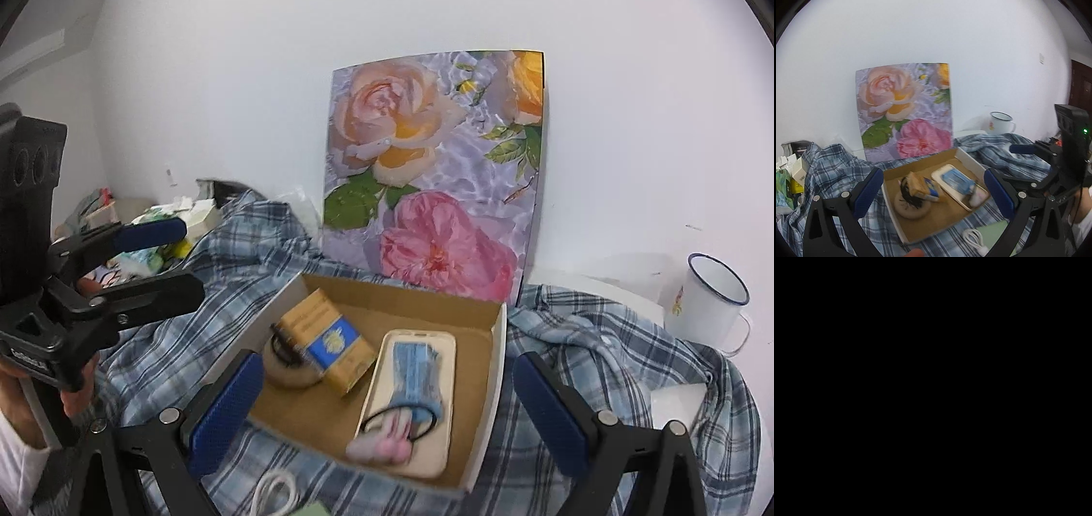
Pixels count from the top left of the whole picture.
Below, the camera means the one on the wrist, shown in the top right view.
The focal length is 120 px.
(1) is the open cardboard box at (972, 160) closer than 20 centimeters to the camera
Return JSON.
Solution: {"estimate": false}
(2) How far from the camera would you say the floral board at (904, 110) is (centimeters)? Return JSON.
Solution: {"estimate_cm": 35.0}
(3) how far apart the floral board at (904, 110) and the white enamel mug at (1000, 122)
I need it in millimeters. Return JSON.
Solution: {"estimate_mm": 387}
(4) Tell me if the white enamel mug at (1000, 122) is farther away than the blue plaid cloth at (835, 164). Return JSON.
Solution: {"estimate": true}
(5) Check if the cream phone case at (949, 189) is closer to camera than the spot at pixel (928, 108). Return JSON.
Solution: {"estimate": true}
